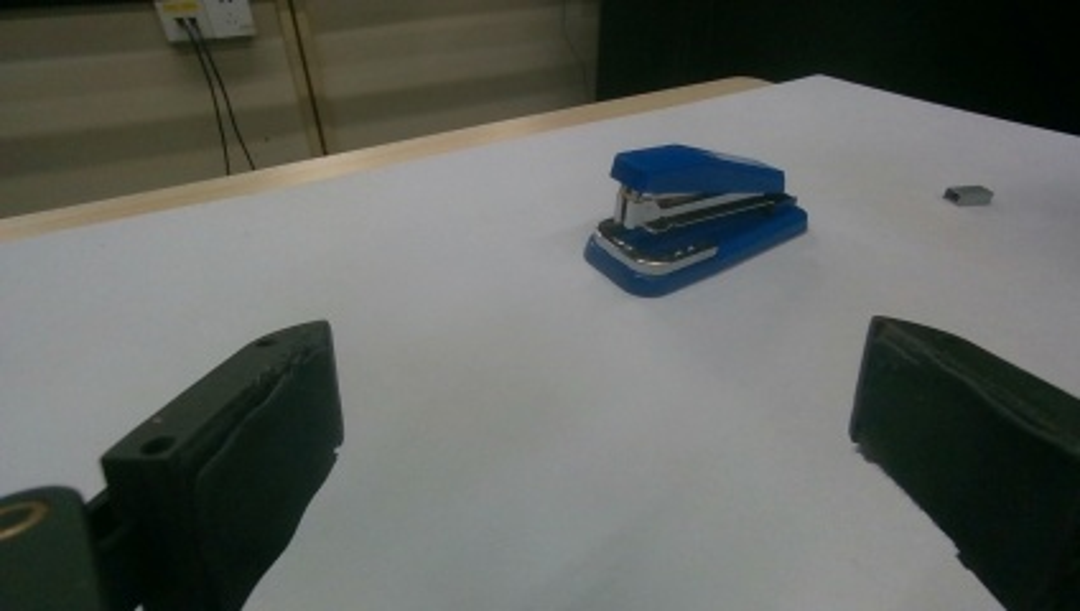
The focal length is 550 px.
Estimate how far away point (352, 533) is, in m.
0.172
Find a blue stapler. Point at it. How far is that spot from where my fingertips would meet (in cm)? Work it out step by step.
Where the fingertips would meet: pixel (587, 342), depth ≈ 11.4 cm
Blue stapler: pixel (706, 210), depth ≈ 29.3 cm
Ahead = object depth - fingertip depth = 29.3 - 11.4 = 17.9 cm
Right of the fingertips ≈ 7.8 cm
Down from the fingertips ≈ -5.8 cm
Straight-line distance = √(ahead² + right² + down²) = √(17.9² + 7.8² + (-5.8)²) = 20.4 cm
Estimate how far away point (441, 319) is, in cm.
25.9
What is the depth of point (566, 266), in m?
0.295
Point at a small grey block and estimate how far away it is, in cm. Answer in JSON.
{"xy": [966, 197], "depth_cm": 35.3}
